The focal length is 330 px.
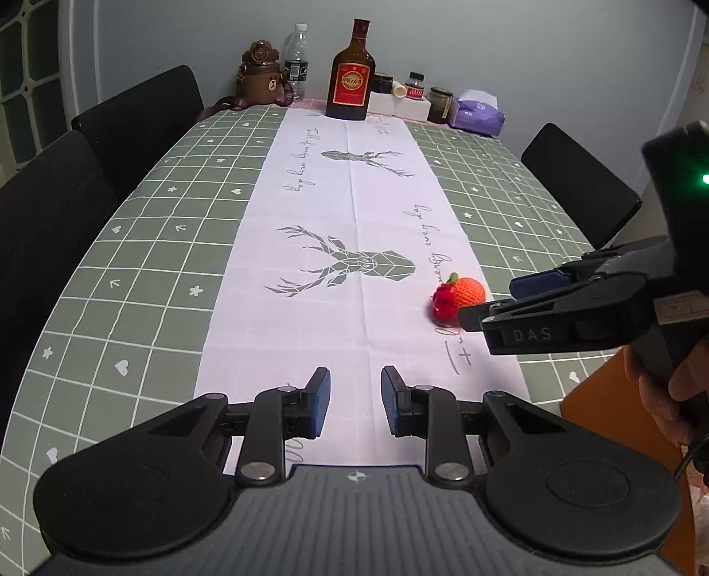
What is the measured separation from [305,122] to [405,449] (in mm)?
669

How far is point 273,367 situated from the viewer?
10.17 inches

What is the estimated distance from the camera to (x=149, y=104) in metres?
0.45

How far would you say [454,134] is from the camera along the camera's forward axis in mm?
768

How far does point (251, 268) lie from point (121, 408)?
18.9 cm

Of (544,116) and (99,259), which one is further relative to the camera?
(544,116)

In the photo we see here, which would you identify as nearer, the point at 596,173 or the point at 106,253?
the point at 106,253

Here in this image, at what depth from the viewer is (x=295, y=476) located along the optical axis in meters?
0.06

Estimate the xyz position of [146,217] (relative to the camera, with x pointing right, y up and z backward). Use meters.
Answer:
(-0.273, 0.103, -0.358)

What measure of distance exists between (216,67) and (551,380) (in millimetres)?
1006

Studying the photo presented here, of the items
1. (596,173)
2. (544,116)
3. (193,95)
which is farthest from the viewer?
(544,116)

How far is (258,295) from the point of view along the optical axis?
0.31 meters

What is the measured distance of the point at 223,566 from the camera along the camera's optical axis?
3.4 cm

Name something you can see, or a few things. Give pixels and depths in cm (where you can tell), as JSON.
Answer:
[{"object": "green checked cloth", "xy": [146, 248], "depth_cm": 32.2}, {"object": "brown liquor bottle", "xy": [351, 75], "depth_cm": 61.9}, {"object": "water bottle", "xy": [296, 58]}, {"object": "purple tissue pack", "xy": [477, 113], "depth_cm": 76.9}, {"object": "bear-shaped flask", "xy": [262, 75], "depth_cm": 65.4}]

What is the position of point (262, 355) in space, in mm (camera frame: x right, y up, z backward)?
(-78, -48, -264)

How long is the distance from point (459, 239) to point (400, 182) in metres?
0.15

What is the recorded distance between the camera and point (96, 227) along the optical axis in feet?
1.08

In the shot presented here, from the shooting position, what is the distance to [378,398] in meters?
0.26
